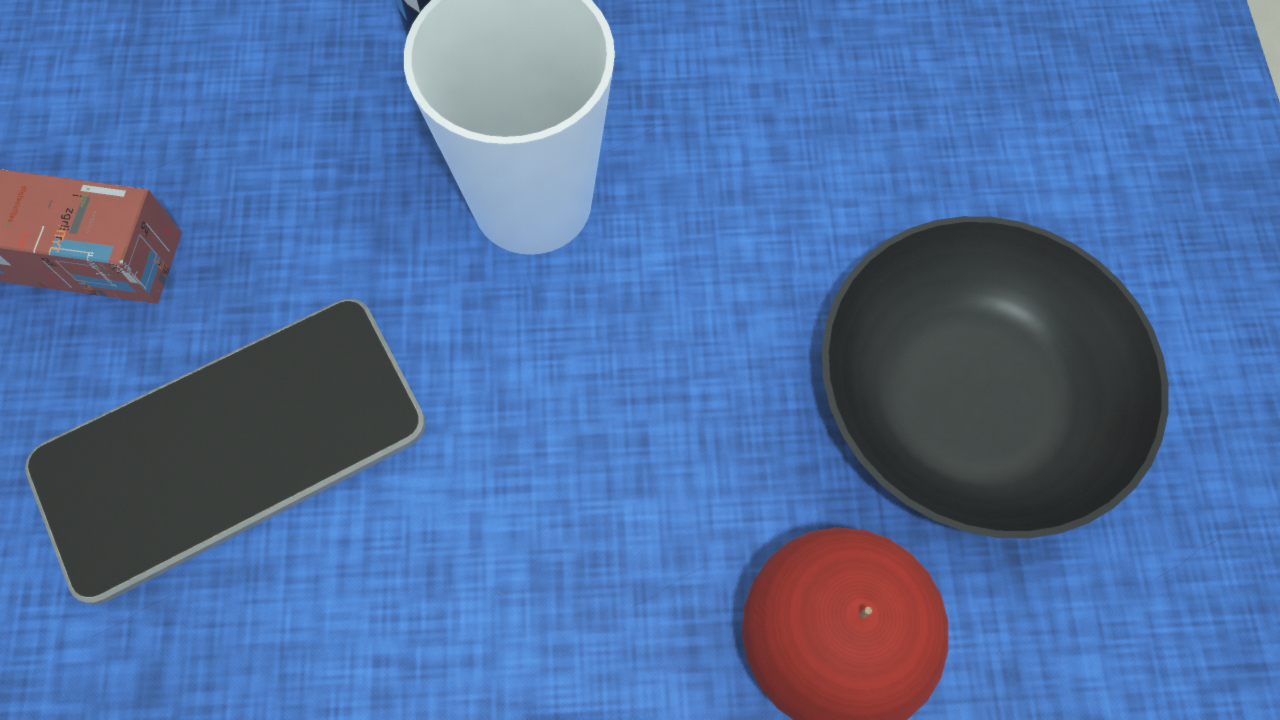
The estimated depth of the phone at (221, 450) from the camera is 482 mm.
The estimated depth of the spot at pixel (914, 445) from the camera is 491 mm.
The estimated depth of the cup at (516, 94) from the camera is 508 mm.
The estimated depth of the spot at pixel (523, 176) from the camera is 446 mm.
